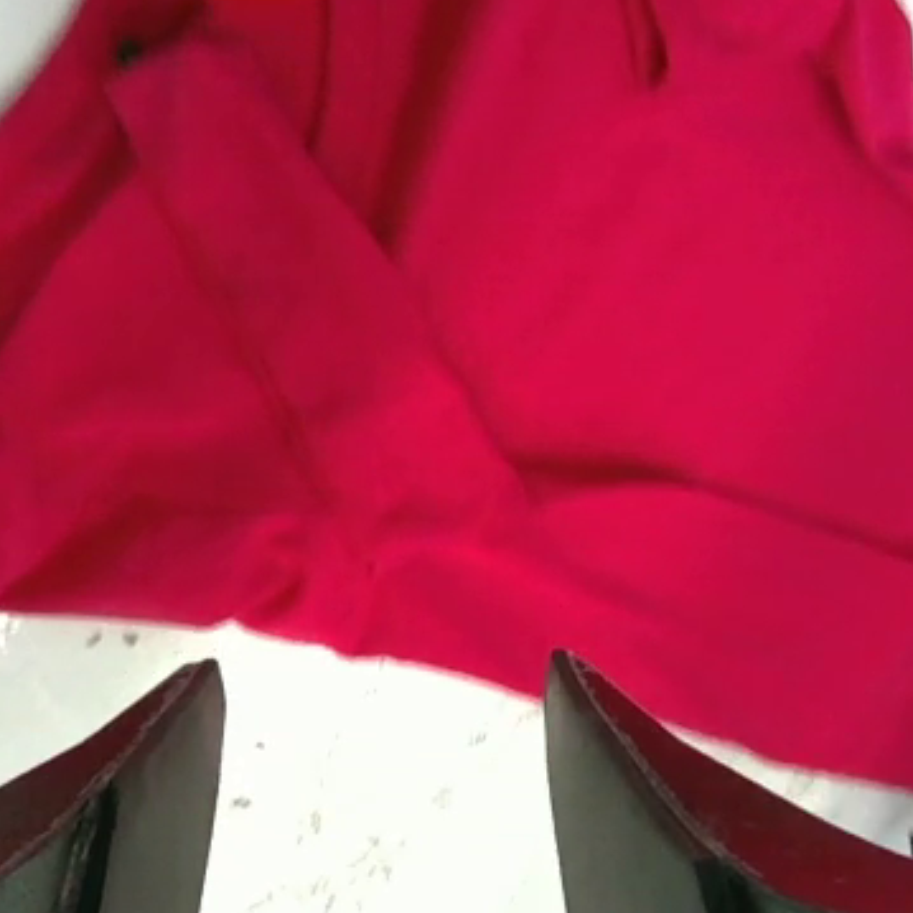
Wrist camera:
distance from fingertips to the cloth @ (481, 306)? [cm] 20.5 cm
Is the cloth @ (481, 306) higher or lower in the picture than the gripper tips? higher
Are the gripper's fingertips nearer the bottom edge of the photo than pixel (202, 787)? no
